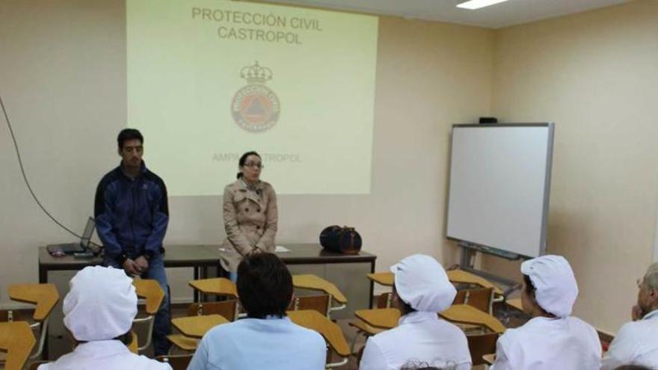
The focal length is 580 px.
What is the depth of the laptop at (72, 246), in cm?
448.4
